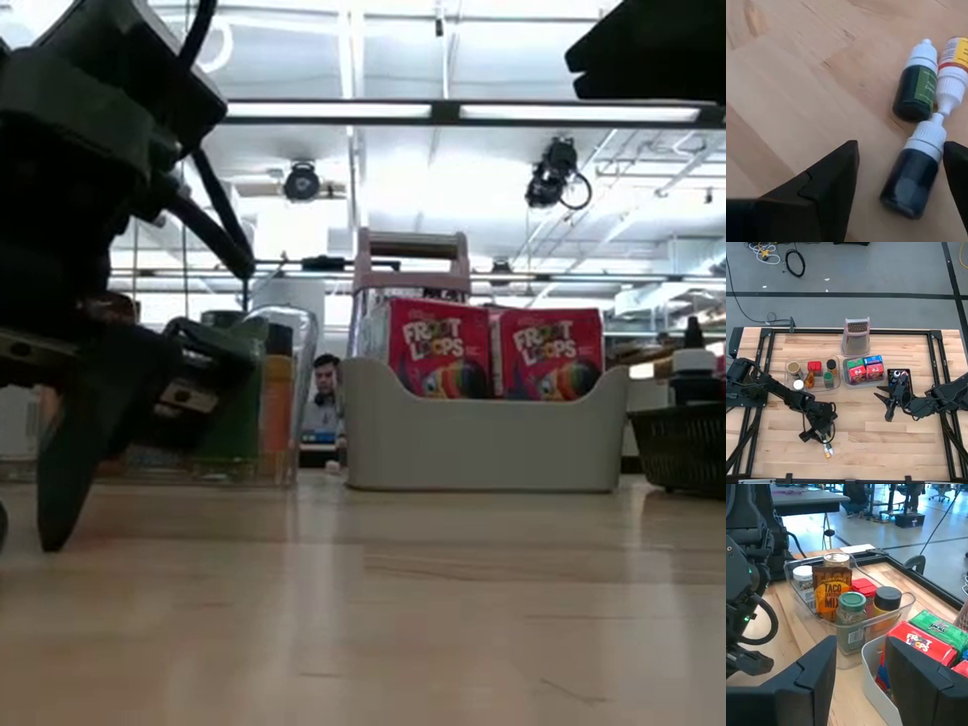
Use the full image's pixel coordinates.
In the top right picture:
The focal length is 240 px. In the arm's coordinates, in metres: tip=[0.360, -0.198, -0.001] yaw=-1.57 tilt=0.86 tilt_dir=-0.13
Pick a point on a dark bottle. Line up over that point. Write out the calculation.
Dark bottle: at (912, 169)
Spot straight below the gripper: (902, 154)
Offset right in the picture ≈ 0.003 m
Offset up in the picture ≈ -0.008 m
Picture right, in the arm's axes = (cos(yaw), sin(yaw)) = (cos(-1.57), sin(-1.57)) = (0.001, -1.000)
Picture up, in the arm's axes = (-sin(yaw), cos(yaw)) = (1.000, 0.001)
Move = offset right · picture right + offset up · picture up = 0.003 · (0.001, -1.000) + (-0.008) · (1.000, 0.001) = (-0.008, -0.003) m
Goal = tip + move = (0.360, -0.198) + (-0.008, -0.003) = (0.352, -0.201) m
Distance to move = √((-0.008)² + (-0.003)²) = 0.009 m
Already lined up (within 0.02 m)? 0.009 < 0.02, so yes
